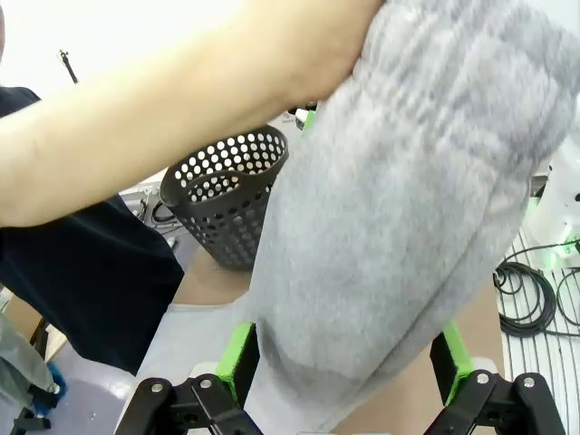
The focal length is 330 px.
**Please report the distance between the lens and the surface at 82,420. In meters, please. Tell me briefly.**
1.26 metres or so.

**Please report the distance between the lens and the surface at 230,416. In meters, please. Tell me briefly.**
0.08 metres or so.

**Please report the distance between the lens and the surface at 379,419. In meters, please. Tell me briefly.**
0.37 metres or so.

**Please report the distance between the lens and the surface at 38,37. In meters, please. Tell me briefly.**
1.70 metres or so.

